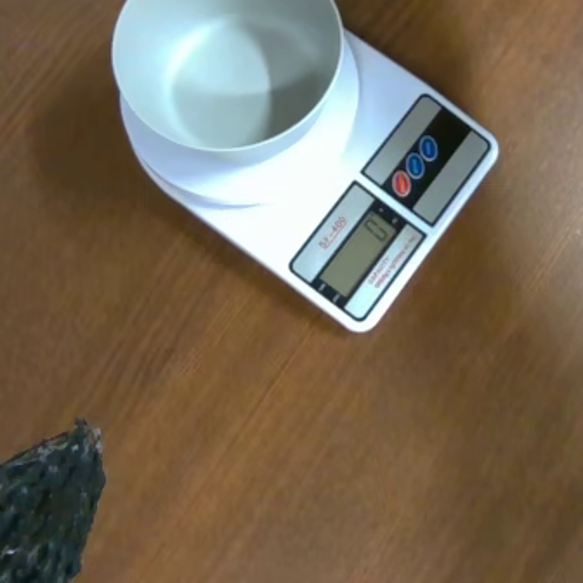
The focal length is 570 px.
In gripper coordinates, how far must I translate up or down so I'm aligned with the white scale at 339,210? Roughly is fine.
Down 4 centimeters.

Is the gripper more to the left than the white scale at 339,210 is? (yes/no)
No.

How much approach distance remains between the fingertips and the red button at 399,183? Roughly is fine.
26 centimeters.

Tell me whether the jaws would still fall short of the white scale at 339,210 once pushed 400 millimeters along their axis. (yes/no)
No.

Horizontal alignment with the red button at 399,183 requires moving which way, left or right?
Right.

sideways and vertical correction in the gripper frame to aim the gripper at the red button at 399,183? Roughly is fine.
Right 2 centimeters and down 3 centimeters.

